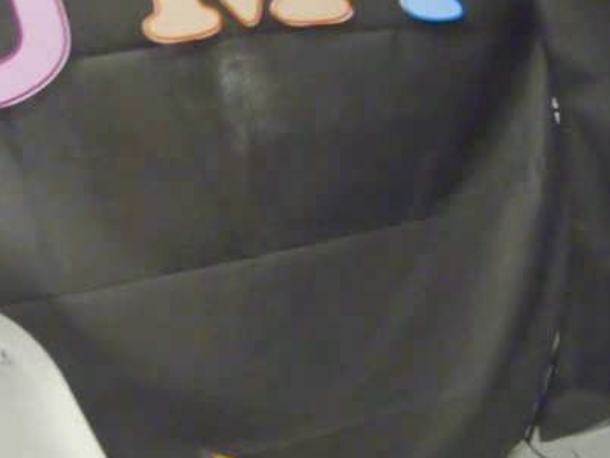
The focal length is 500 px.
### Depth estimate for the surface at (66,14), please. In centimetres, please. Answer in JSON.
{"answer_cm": 57.7}

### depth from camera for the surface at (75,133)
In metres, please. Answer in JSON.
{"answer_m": 0.618}

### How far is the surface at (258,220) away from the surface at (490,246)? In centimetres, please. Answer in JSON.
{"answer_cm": 48.8}

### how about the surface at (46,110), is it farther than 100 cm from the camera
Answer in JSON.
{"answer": false}

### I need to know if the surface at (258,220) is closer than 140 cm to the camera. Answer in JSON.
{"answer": true}

